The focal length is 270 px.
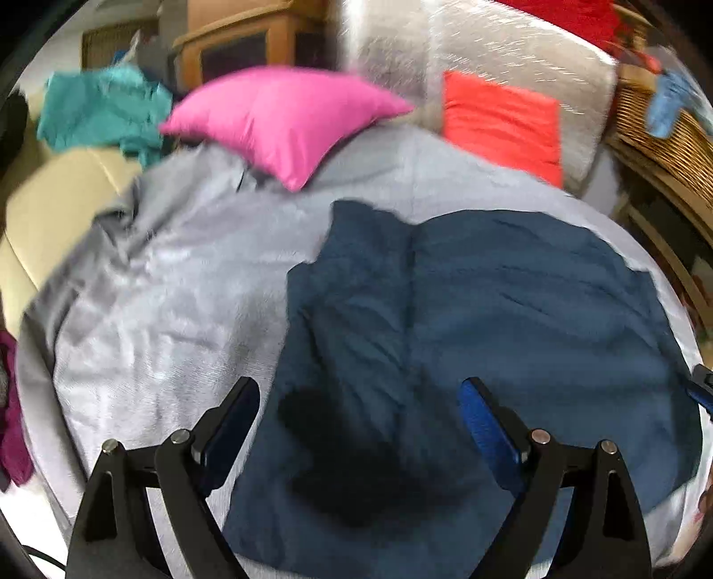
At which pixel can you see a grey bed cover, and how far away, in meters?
(178, 303), 0.245 meters

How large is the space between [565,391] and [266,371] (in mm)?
207

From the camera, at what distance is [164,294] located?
25.5 cm

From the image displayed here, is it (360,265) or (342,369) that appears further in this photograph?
(360,265)

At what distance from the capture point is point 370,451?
0.117 meters

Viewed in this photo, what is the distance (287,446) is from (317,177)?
1.473ft

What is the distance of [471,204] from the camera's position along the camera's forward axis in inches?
15.73

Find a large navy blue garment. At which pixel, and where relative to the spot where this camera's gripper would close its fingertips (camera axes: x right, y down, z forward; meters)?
(490, 312), offset (0.086, -0.030, 0.028)

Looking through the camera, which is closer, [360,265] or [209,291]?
[360,265]

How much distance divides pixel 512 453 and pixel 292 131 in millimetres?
413

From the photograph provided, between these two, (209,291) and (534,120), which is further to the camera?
(534,120)

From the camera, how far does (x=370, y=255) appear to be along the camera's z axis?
0.189 meters

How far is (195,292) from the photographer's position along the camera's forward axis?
0.254 m

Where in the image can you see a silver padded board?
(481, 49)

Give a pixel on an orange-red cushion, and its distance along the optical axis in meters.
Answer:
(504, 120), 0.566 meters

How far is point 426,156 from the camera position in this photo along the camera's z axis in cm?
45.9

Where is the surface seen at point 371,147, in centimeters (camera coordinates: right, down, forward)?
(2.9, -29.7, 45.1)

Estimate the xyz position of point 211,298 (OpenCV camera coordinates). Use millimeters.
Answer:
(-146, -8, 248)

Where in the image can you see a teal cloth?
(103, 107)

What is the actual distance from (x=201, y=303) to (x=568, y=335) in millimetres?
315

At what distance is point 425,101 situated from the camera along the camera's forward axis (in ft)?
2.307

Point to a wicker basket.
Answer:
(664, 147)

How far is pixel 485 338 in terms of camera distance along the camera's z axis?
0.149 meters
